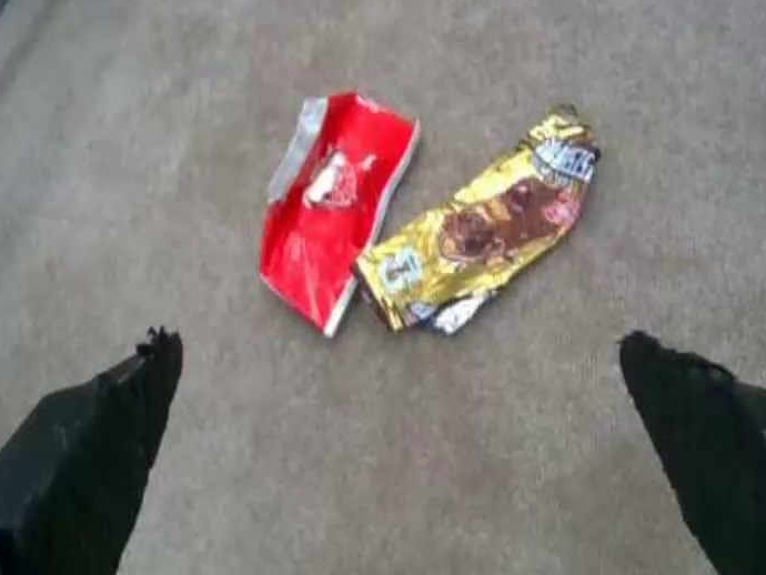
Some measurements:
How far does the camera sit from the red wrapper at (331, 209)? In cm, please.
around 40.8 cm

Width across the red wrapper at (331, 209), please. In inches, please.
around 3.3 in

